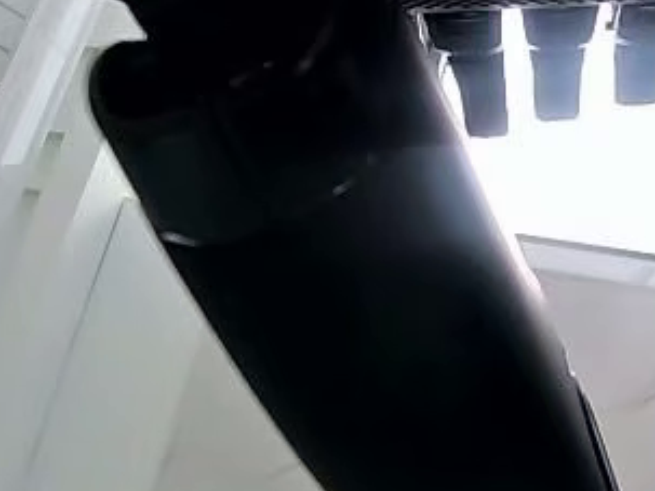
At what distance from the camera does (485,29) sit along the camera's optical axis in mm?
123

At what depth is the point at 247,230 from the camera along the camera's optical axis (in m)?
0.066

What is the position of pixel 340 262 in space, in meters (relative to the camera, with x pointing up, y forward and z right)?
(-0.002, 0.066, 0.002)

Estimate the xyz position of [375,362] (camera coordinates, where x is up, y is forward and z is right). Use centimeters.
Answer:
(-1.2, 7.0, 0.5)

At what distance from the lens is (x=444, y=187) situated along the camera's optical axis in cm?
6.6

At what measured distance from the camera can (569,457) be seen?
2.94 inches

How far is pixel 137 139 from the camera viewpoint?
0.063 metres

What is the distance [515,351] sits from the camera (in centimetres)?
7.0

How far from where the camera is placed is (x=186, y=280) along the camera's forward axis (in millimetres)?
71

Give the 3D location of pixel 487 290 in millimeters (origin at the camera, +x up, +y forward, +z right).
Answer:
(-5, 68, 17)

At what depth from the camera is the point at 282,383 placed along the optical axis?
7.2 centimetres

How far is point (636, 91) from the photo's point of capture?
5.27 inches
